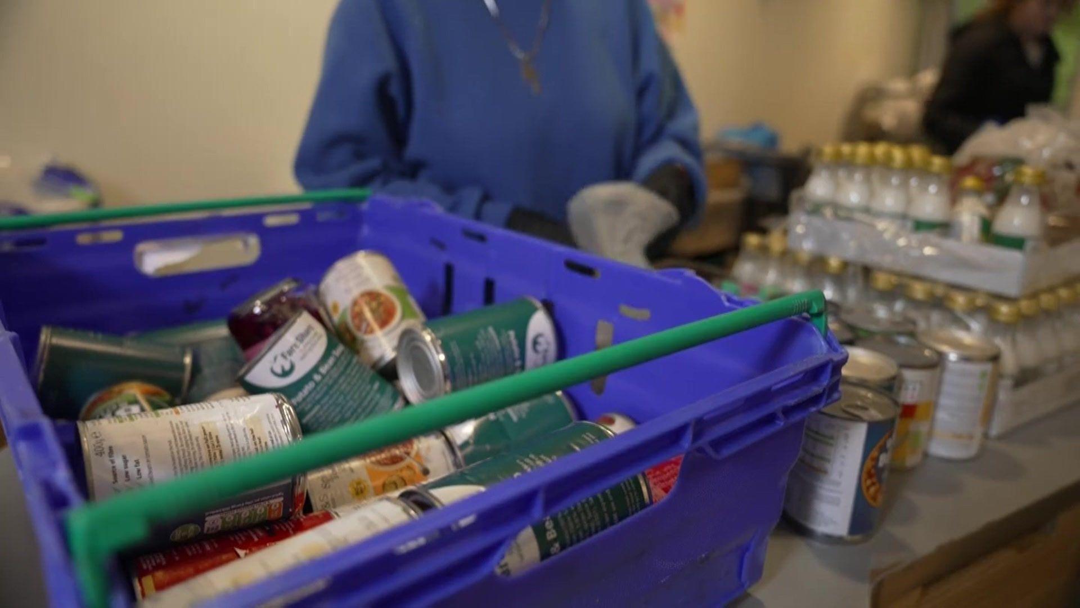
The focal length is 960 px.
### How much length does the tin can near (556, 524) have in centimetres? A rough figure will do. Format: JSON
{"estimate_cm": 10}

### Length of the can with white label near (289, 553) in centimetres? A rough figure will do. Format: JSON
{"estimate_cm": 11}

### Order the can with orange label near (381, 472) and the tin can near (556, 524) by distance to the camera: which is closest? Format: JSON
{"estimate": "tin can"}

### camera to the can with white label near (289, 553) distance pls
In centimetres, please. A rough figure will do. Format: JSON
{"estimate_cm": 35}

